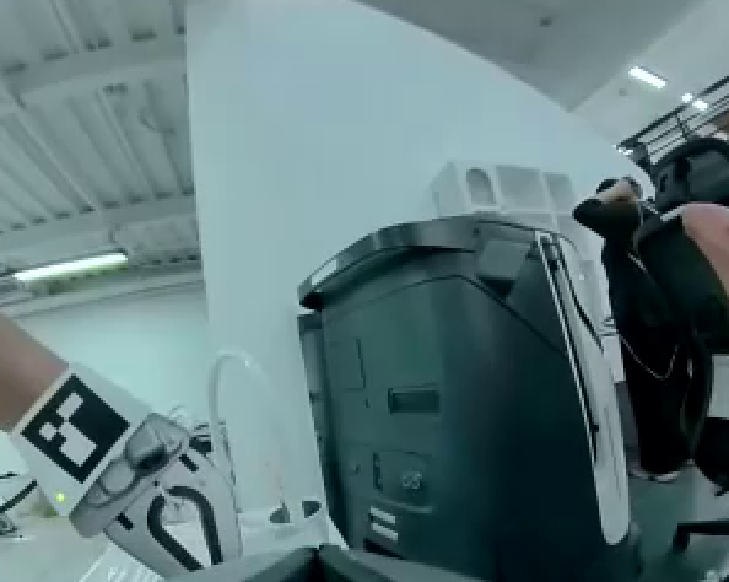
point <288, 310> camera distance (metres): 1.039
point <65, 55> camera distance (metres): 1.457
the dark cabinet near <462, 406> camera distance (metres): 0.617
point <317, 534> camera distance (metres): 0.401
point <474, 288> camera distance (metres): 0.664
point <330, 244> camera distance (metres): 2.076
